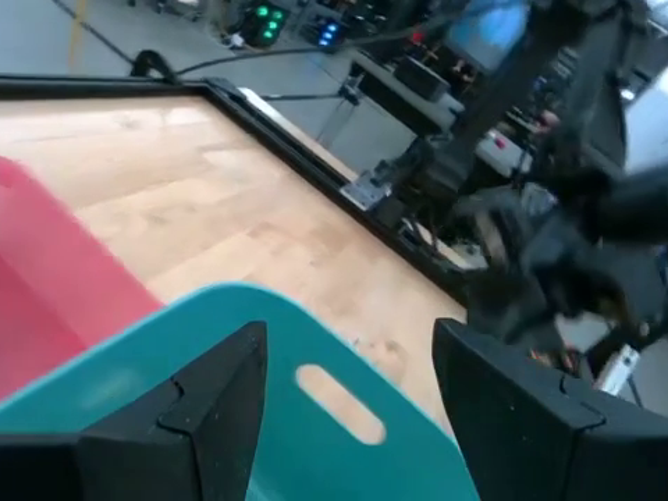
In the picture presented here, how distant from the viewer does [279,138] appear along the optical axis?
0.765 m

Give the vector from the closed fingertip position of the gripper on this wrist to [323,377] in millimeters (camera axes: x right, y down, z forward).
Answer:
(-13, 96, 299)

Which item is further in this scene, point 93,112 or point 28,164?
point 93,112

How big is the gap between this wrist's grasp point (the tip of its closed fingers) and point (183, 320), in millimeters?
126

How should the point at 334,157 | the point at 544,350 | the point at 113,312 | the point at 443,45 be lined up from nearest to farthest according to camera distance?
1. the point at 113,312
2. the point at 544,350
3. the point at 334,157
4. the point at 443,45

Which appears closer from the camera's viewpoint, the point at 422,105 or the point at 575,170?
the point at 575,170

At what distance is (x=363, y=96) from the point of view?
3.767 feet

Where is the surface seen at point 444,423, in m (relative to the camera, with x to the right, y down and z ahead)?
(0.111, 0.175, 0.460)

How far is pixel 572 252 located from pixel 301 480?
0.260m

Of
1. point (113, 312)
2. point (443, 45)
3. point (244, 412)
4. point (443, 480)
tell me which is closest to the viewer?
point (244, 412)

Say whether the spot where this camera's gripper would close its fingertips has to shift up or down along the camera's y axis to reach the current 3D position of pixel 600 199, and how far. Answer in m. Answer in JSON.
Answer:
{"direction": "up", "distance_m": 0.061}

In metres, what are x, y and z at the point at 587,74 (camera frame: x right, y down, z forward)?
(0.250, -0.174, 0.460)

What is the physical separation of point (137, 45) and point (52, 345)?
345.3cm

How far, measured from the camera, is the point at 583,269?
0.348 meters

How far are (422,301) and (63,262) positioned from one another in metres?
0.466

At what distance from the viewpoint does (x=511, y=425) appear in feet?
0.242

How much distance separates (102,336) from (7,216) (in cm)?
10.8

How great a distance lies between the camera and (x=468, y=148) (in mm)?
635

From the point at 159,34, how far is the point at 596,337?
385.2 centimetres

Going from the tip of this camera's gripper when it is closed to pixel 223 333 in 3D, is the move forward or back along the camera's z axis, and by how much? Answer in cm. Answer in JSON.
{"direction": "forward", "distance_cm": 13.9}

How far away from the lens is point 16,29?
2.337 metres

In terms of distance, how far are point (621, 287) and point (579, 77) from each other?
0.822 ft

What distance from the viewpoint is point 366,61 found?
1095 mm

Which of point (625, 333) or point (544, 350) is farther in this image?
point (625, 333)

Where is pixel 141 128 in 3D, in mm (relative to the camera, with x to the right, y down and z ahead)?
(-242, -152, 549)

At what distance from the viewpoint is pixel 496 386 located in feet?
0.256

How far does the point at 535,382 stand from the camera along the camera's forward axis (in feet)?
0.239
